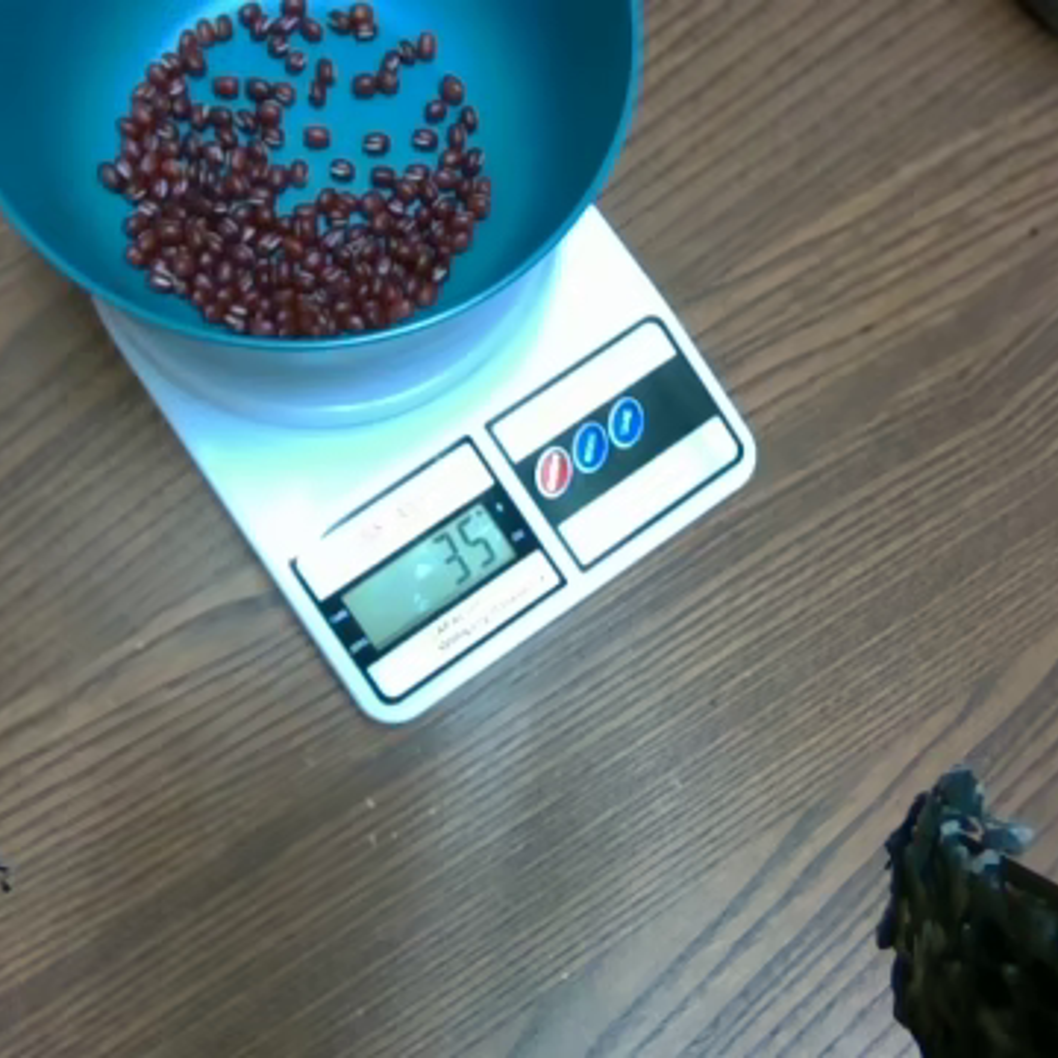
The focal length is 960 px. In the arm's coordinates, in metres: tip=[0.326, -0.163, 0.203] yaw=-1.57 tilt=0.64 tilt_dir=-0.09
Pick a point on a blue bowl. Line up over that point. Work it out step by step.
Blue bowl: at (42, 57)
Where the gripper would land: (397, 758)
Error right in the picture: about -0.100 m
Error up in the picture: about 0.185 m
Picture right, in the arm's axes = (cos(yaw), sin(yaw)) = (cos(-1.57), sin(-1.57)) = (0.001, -1.000)
Picture up, in the arm's axes = (-sin(yaw), cos(yaw)) = (1.000, 0.001)
Move = error right * picture right + error up * picture up = -0.100 * (0.001, -1.000) + 0.185 * (1.000, 0.001) = (0.185, 0.100) m
New position = tip + move = (0.326, -0.163) + (0.185, 0.100) = (0.511, -0.063) m
Distance to move = sqrt(0.185^2 + 0.100^2) = 0.210 m
Already lined up (within 0.02 m)? 0.210 >= 0.02, so no
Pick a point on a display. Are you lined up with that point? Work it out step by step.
Display: at (459, 556)
Where the gripper would land: (397, 758)
Error right in the picture: about 0.017 m
Error up in the picture: about 0.061 m
Picture right, in the arm's axes = (cos(yaw), sin(yaw)) = (cos(-1.57), sin(-1.57)) = (0.001, -1.000)
Picture up, in the arm's axes = (-sin(yaw), cos(yaw)) = (1.000, 0.001)
Move = error right * picture right + error up * picture up = 0.017 * (0.001, -1.000) + 0.061 * (1.000, 0.001) = (0.061, -0.017) m
New position = tip + move = (0.326, -0.163) + (0.061, -0.017) = (0.387, -0.180) m
Distance to move = sqrt(0.061^2 + (-0.017)^2) = 0.063 m
Lined up (within 0.02 m)? 0.063 >= 0.02, so no
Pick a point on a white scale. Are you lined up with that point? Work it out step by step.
White scale: at (454, 468)
Where the gripper would land: (397, 758)
Error right in the picture: about 0.015 m
Error up in the picture: about 0.088 m
Picture right, in the arm's axes = (cos(yaw), sin(yaw)) = (cos(-1.57), sin(-1.57)) = (0.001, -1.000)
Picture up, in the arm's axes = (-sin(yaw), cos(yaw)) = (1.000, 0.001)
Move = error right * picture right + error up * picture up = 0.015 * (0.001, -1.000) + 0.088 * (1.000, 0.001) = (0.088, -0.015) m
New position = tip + move = (0.326, -0.163) + (0.088, -0.015) = (0.414, -0.178) m
Distance to move = sqrt(0.088^2 + (-0.015)^2) = 0.089 m
Lined up (within 0.02 m)? 0.089 >= 0.02, so no
